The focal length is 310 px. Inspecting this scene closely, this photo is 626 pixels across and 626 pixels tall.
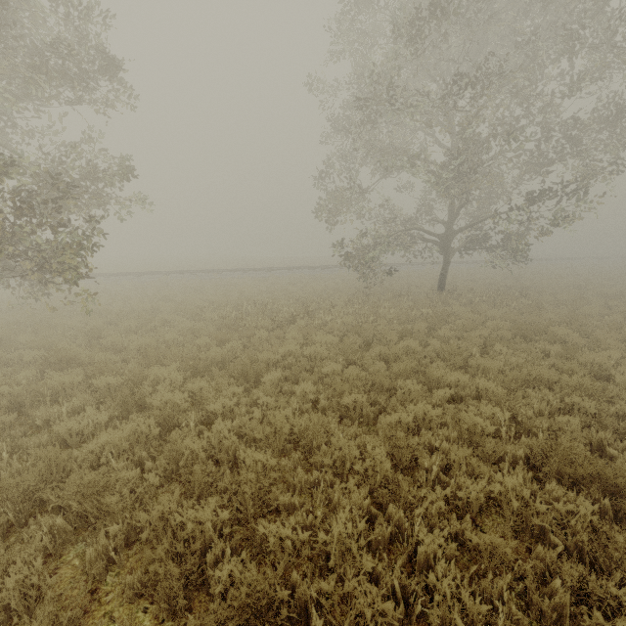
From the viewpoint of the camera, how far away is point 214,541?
336 centimetres

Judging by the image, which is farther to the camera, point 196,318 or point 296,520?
point 196,318

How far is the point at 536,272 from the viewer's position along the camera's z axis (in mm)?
28266

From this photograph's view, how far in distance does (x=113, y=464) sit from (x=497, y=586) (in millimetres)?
5060

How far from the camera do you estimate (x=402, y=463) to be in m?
4.90

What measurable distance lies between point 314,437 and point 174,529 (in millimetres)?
2467

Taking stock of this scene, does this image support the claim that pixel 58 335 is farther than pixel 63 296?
No

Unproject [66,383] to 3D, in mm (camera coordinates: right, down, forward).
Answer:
(-5412, 1554, 6859)

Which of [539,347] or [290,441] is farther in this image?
[539,347]

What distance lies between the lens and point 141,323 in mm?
12469

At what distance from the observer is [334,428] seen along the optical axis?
5.19 metres

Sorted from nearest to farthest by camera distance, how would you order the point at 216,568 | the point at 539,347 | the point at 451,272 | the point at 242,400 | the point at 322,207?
the point at 216,568
the point at 242,400
the point at 539,347
the point at 322,207
the point at 451,272

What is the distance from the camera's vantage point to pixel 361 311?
13.1m

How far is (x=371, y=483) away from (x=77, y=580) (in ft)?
11.7

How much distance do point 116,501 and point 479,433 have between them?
18.0 feet

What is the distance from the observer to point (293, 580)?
307cm

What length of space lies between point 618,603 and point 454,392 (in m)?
4.23

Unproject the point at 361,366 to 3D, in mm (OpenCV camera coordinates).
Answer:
(1335, 1470, 8633)

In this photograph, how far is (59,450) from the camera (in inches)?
175

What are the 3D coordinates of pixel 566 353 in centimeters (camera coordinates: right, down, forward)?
(724, 116, 892)

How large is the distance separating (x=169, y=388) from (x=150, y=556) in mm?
4199

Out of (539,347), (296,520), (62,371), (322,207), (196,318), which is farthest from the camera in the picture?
(322,207)

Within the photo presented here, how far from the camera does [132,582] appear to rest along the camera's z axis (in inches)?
127
